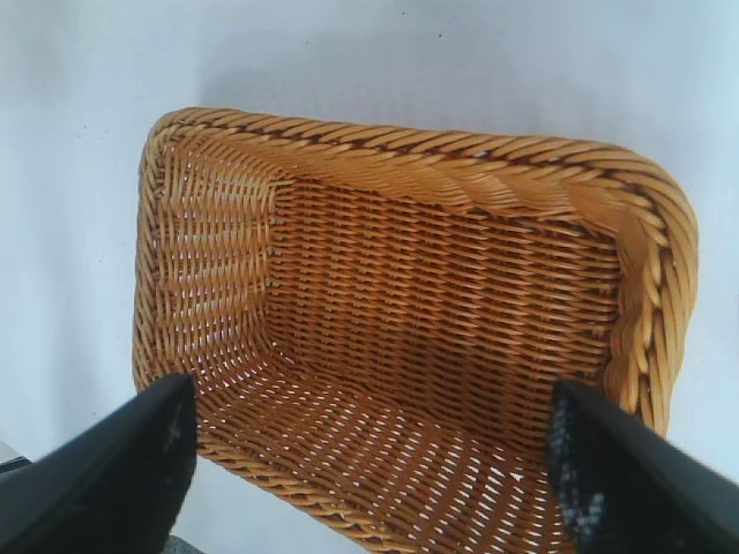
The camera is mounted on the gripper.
**From the camera, how far is point (76, 209)?
(A) 925 millimetres
(B) 1736 millimetres
(C) 492 millimetres
(D) 262 millimetres**
(C)

**Is point (318, 75) nearer to the point the photo was taken from than point (700, 91)?
(A) Yes
(B) No**
(B)

**Point (35, 307) and point (410, 500): which one is nearer to the camera?
(A) point (35, 307)
(B) point (410, 500)**
(B)

**If I drew a straight line from point (305, 107) to point (318, 75), how long would it be?**
21 millimetres

**How far from the camera would you say point (305, 107) is?
(A) 366 millimetres
(B) 192 millimetres
(C) 101 millimetres**
(A)

**If I drew a straight line from point (50, 223) to point (35, 307), how long would it be?
(A) 177 millimetres
(B) 120 millimetres
(C) 261 millimetres
(D) 81 millimetres**
(D)

**Determine the distance from point (700, 91) to point (76, 209).
(A) 756 millimetres
(B) 1264 millimetres
(C) 2114 millimetres
(D) 452 millimetres**
(D)

**Checking: how far is point (50, 223) from my camera right now?
(A) 1235 millimetres
(B) 330 millimetres
(C) 795 millimetres
(D) 512 millimetres**
(D)

